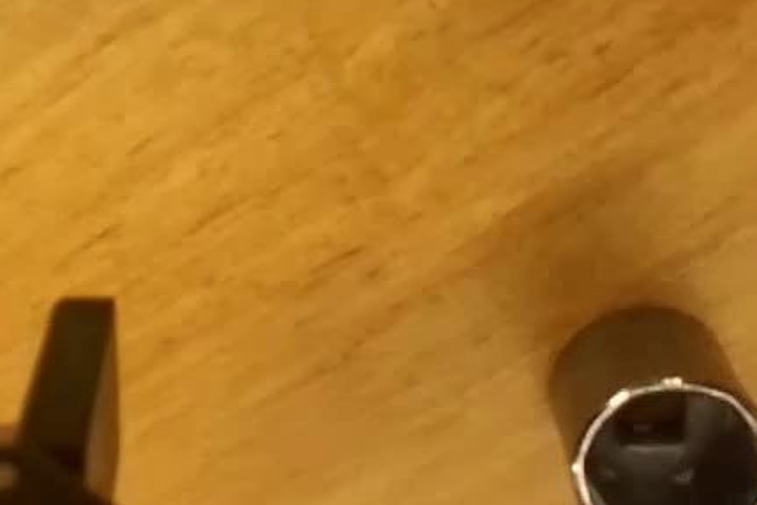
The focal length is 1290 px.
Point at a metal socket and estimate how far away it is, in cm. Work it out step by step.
Pixel: (673, 458)
Opposite edges: (573, 481), (738, 386)
Size in the image = √((738 - 573)² + (481 - 386)²) = 190 px
True size ≈ 2.6 cm
Distance from the camera = focal length · true size / size in the image = 1290 · 2.6 / 190 = 17.7 cm
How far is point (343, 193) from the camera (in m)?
0.203
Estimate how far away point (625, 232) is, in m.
0.198
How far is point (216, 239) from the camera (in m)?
0.207
